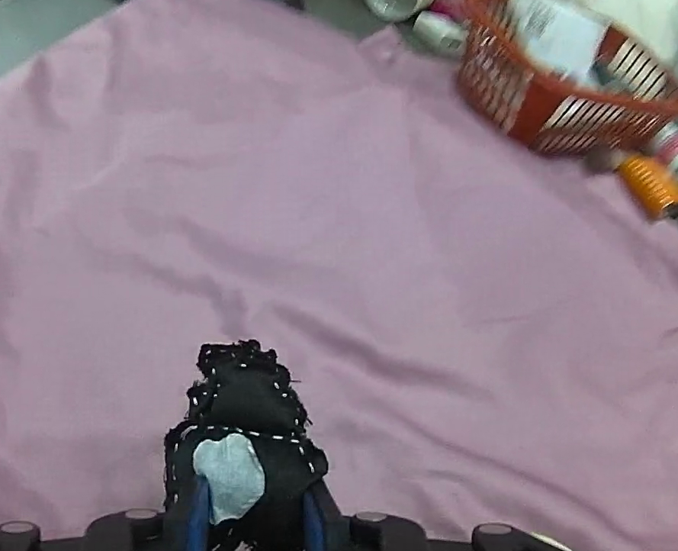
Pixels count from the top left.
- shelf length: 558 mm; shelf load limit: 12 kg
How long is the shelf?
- 558 mm
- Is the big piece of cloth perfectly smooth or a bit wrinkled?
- It is spread out but a bit wrinkled.
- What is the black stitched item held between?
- The gripper's blue-tipped fingers
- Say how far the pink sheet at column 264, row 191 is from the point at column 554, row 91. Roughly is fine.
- about 220mm
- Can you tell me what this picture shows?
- A gripper holds a black fabric item with white stitching and a pale patch over a wrinkled pink cloth, with a reddish plastic basket of items in the top right corner.
